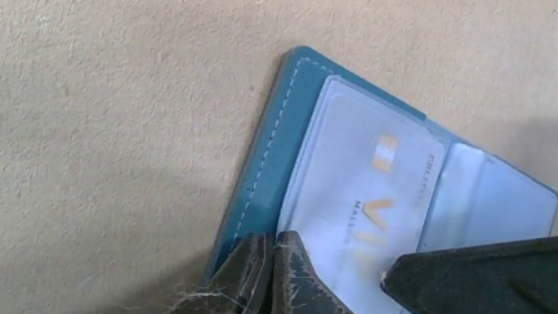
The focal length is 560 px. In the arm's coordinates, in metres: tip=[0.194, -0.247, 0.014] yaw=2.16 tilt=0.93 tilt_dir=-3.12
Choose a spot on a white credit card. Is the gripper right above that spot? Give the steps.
White credit card: at (364, 180)
Where the gripper would land: (255, 240)
Offset right in the picture: about 0.036 m
Offset up in the picture: about 0.014 m
Picture right, in the arm's axes = (cos(yaw), sin(yaw)) = (cos(2.16), sin(2.16)) = (-0.556, 0.831)
Picture up, in the arm's axes = (-sin(yaw), cos(yaw)) = (-0.831, -0.556)
Move = offset right * picture right + offset up * picture up = 0.036 * (-0.556, 0.831) + 0.014 * (-0.831, -0.556) = (-0.032, 0.022) m
Goal = tip + move = (0.194, -0.247) + (-0.032, 0.022) = (0.162, -0.225) m
Distance to move = sqrt((-0.032)^2 + 0.022^2) = 0.039 m
Lined up (within 0.02 m)? 0.039 >= 0.02, so no
